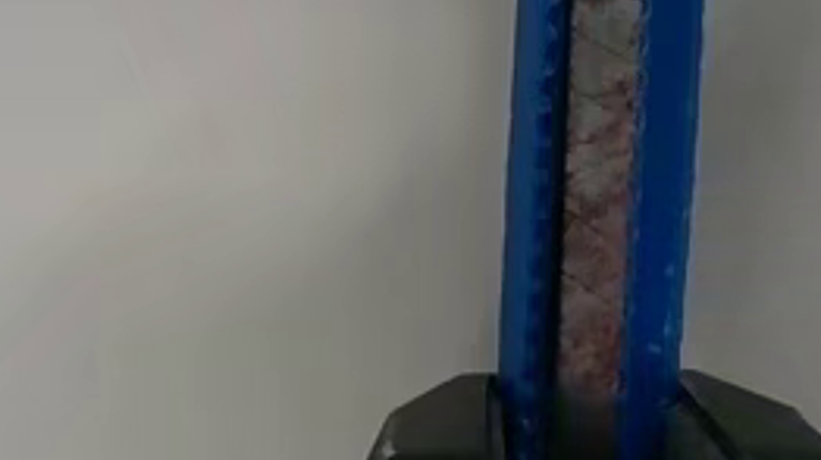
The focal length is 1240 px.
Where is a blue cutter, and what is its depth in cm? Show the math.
Position in the image: (609, 42)
Edges: (509, 186), (690, 199)
Apparent span = sqrt((690 - 509)^2 + (199 - 186)^2) = 181 px
Real span: about 1.3 cm
Distance = focal length * real span / apparent span = 1240 * 1.3 / 181 = 8.9 cm
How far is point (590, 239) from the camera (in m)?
0.090
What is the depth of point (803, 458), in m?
0.077
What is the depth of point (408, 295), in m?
0.105
